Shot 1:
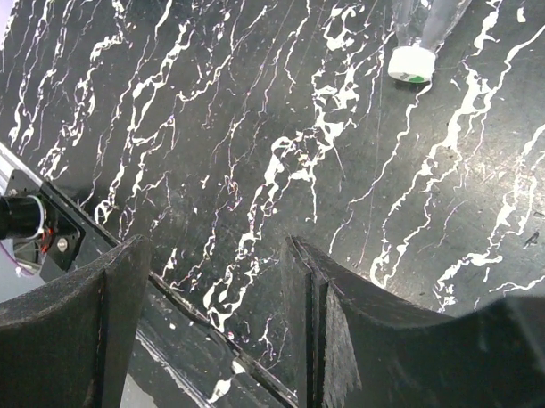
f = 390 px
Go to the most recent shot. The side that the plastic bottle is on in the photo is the right.
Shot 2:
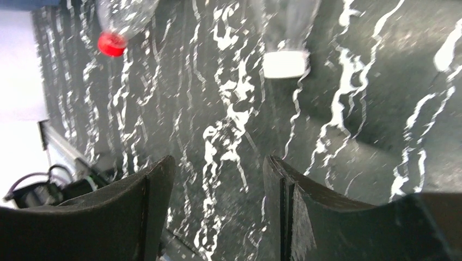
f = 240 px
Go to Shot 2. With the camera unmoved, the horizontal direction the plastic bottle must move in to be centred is right.
